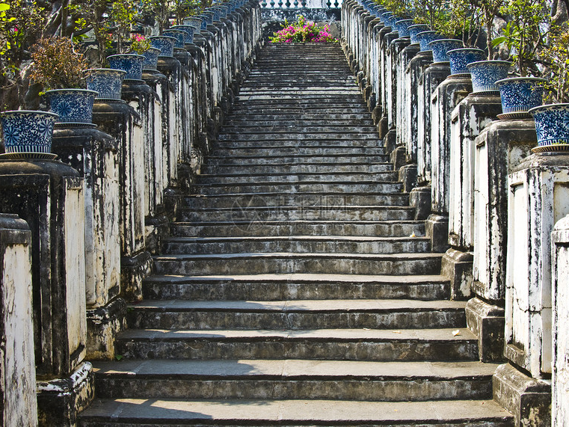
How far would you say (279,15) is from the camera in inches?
803

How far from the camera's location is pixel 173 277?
586 centimetres

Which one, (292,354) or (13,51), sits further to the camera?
(13,51)

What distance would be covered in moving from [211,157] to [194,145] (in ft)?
1.34

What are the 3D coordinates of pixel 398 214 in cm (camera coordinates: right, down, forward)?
(132, 2, 681)

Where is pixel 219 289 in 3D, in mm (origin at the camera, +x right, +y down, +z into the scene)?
(-613, 712, 5564)

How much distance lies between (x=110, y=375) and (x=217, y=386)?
821mm

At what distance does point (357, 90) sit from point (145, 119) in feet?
21.5

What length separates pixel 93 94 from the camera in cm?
484

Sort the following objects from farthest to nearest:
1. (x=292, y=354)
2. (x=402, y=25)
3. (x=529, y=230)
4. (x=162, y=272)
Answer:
(x=402, y=25) → (x=162, y=272) → (x=292, y=354) → (x=529, y=230)

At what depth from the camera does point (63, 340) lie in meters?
4.01

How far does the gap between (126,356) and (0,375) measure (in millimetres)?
1693

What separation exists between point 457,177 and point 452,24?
14.1ft

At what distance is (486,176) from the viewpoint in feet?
14.8

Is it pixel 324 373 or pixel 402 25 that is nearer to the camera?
pixel 324 373

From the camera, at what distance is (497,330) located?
4549mm

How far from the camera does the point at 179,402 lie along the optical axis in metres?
4.35

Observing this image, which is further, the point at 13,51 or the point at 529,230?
the point at 13,51

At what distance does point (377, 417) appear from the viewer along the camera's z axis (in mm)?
4034

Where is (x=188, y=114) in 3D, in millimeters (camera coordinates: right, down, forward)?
(-1324, -1355, 8105)

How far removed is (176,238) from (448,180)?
3007 mm

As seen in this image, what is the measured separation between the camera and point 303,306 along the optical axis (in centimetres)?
524

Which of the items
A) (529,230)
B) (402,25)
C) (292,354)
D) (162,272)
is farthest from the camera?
(402,25)
